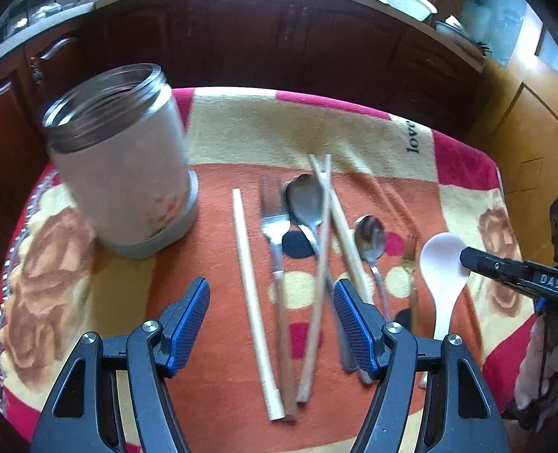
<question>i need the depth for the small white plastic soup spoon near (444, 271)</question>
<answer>around 15.5 centimeters</answer>
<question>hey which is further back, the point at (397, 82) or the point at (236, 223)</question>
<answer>the point at (397, 82)</answer>
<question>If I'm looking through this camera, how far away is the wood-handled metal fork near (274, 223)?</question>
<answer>around 20.4 centimeters</answer>
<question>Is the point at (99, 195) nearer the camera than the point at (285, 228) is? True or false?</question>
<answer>true</answer>
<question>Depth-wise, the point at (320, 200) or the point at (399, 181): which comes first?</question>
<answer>the point at (320, 200)</answer>
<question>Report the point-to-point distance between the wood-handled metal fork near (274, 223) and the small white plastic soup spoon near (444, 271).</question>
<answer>around 16.0 centimeters</answer>
